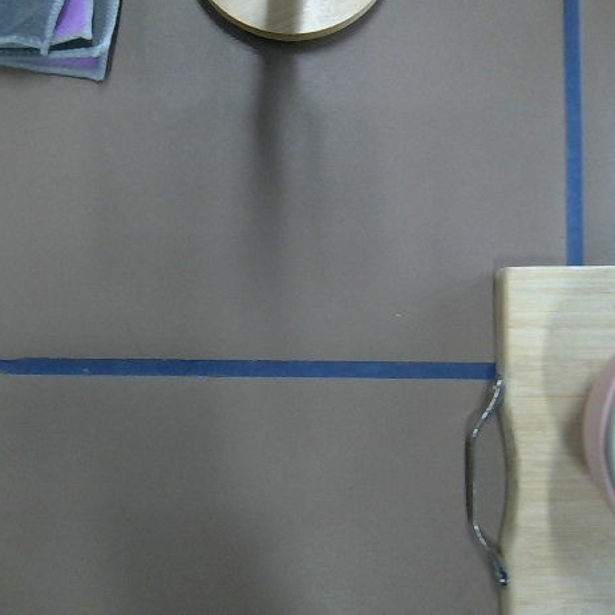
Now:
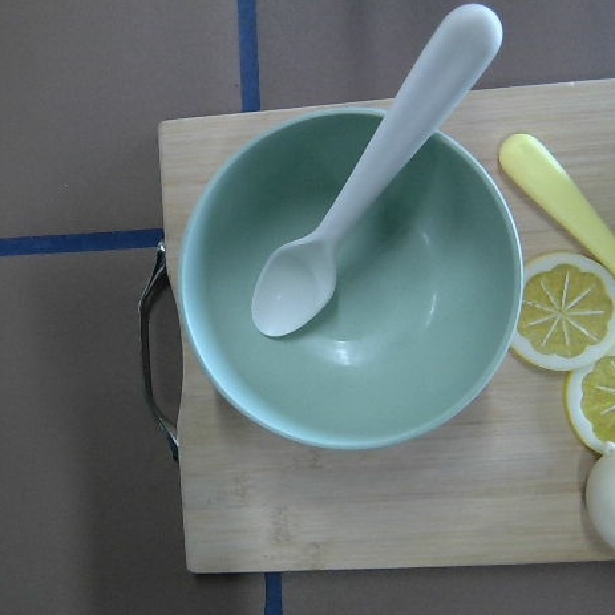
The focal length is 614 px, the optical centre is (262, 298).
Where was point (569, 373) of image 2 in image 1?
out of view
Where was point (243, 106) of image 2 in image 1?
[568, 256]
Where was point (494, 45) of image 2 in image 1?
out of view
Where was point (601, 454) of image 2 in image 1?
out of view
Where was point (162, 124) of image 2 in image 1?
[508, 270]
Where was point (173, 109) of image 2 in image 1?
[503, 253]
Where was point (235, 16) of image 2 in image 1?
[564, 175]
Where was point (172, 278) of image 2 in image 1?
[513, 413]
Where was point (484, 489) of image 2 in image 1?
out of view
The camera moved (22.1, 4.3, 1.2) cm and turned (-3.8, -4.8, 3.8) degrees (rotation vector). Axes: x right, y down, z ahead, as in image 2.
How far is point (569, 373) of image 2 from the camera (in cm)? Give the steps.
Same point in image 1: out of view, so can't triangulate
Depth ≈ 30.9 cm
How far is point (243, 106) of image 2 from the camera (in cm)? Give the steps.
Same point in image 1: (568, 256)
Lens distortion: small
With the camera's turn undone = (568, 256) rotated by (3.8, 4.8, -3.8) degrees = (633, 189)
Shift in x = 633 − 243 = 390 px
Pixels from centre = 633 − 262 = 371 px
Depth = (focal length × move right − pixels from centre × move ahead) / shift = (614 × 22.1 − 371 × 1.2) / 390 = (13569.4 − 445.2) / 390 = 13124.2 / 390 = 33.7 cm
